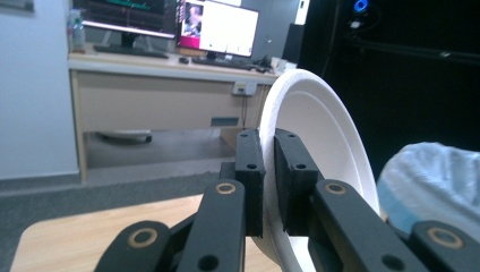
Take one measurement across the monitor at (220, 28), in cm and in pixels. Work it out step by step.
Actual span ≈ 57.2 cm
Endpoints: (179, 21), (254, 34)
Apparent span = √((254 - 179)² + (34 - 21)²) = 76 px
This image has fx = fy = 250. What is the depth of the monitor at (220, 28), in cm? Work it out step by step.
Depth = focal length × actual span / apparent span = 250 × 57.2 / 76 = 188.2 cm
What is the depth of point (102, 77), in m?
1.287
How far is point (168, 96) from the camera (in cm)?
148.3
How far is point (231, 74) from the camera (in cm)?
159.4
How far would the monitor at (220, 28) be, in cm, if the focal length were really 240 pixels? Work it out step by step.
Depth = focal length × actual span / apparent span = 240 × 57.2 / 76 = 180.6 cm
